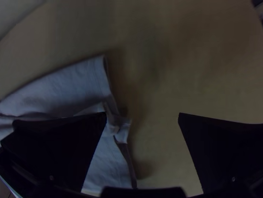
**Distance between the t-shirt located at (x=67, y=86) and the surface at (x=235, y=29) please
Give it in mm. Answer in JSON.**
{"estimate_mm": 279}

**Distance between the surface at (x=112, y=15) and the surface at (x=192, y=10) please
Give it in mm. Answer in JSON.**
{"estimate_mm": 120}

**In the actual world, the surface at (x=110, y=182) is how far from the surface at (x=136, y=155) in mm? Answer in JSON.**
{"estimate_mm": 74}

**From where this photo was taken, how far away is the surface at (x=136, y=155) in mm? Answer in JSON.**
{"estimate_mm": 164}

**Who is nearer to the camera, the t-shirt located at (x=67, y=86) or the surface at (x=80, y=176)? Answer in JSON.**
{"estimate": "surface at (x=80, y=176)"}

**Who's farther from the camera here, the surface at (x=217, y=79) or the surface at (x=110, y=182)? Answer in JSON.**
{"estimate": "surface at (x=110, y=182)"}

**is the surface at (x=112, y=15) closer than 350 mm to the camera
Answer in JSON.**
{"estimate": true}

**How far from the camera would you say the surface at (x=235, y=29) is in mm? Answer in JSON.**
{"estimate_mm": 129}

